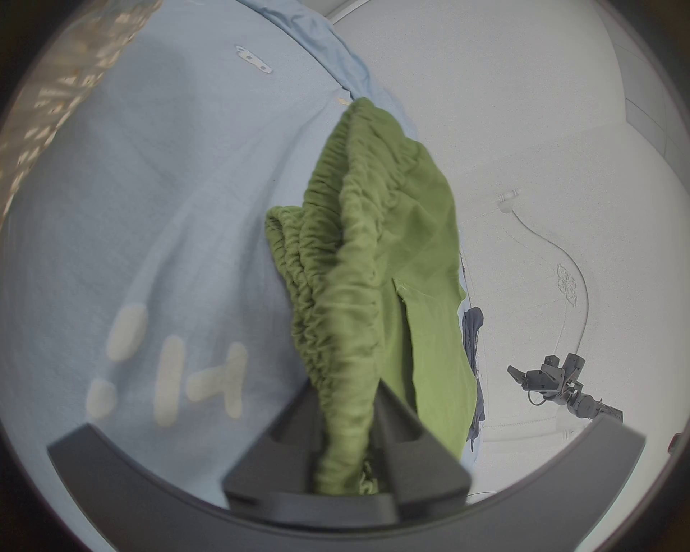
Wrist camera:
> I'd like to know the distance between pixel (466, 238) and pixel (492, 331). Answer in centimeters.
61.5 cm
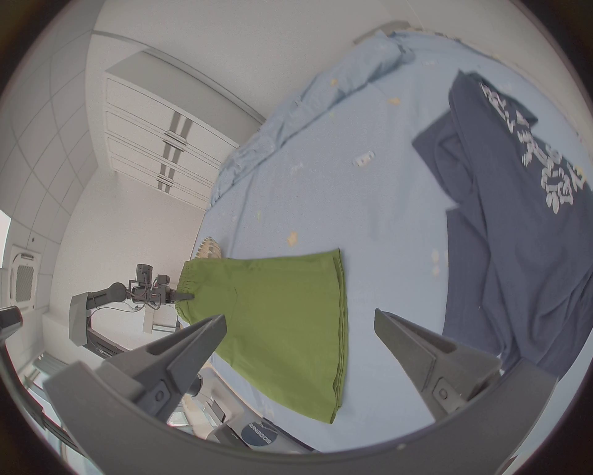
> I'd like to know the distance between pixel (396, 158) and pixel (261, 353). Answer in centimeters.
46.9 cm
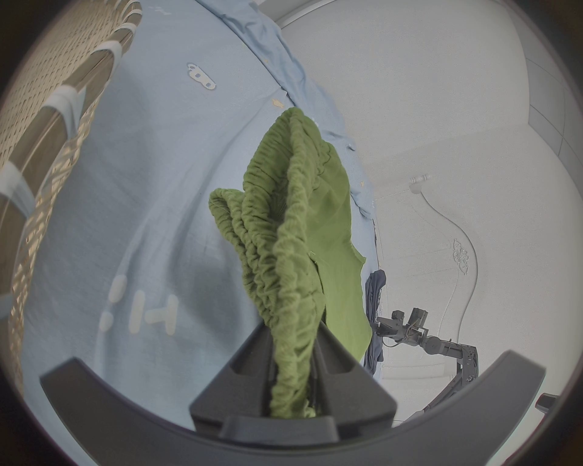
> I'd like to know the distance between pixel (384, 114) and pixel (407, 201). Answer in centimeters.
83.8 cm
